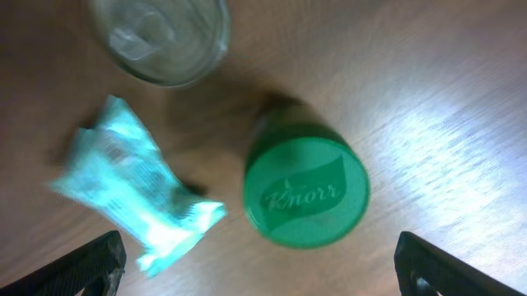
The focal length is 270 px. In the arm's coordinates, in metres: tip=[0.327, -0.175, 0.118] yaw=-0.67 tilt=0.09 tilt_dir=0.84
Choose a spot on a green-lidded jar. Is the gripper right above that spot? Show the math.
Green-lidded jar: pixel (306, 187)
Spot straight below the gripper: (260, 187)
Offset right in the image ≈ 0.023 m
Offset up in the image ≈ 0.000 m
Image right, in the arm's axes = (cos(yaw), sin(yaw)) = (cos(-0.67), sin(-0.67)) = (0.784, -0.621)
Image up, in the arm's axes = (-sin(yaw), cos(yaw)) = (0.621, 0.784)
Move = offset right × image right + offset up × image up = 0.023 × (0.784, -0.621) + 0.000 × (0.621, 0.784) = (0.018, -0.014) m
Target = tip + move = (0.327, -0.175) + (0.018, -0.014) = (0.345, -0.189) m
Distance to move = √(0.018² + (-0.014)²) = 0.023 m
Lined up (within 0.02 m)? 0.023 ≥ 0.02, so no
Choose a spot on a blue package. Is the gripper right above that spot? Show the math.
Blue package: pixel (119, 179)
Spot straight below the gripper: (260, 187)
Offset right in the image ≈ -0.100 m
Offset up in the image ≈ -0.020 m, after correcting for the viewing angle (in raw pixels, the point is above the landing spot)
Image right, in the arm's axes = (cos(yaw), sin(yaw)) = (cos(-0.67), sin(-0.67)) = (0.784, -0.621)
Image up, in the arm's axes = (-sin(yaw), cos(yaw)) = (0.621, 0.784)
Move = offset right × image right + offset up × image up = -0.100 × (0.784, -0.621) + (-0.020) × (0.621, 0.784) = (-0.091, 0.046) m
Target = tip + move = (0.327, -0.175) + (-0.091, 0.046) = (0.236, -0.129) m
Distance to move = √((-0.091)² + 0.046²) = 0.102 m
Lined up (within 0.02 m)? 0.102 ≥ 0.02, so no
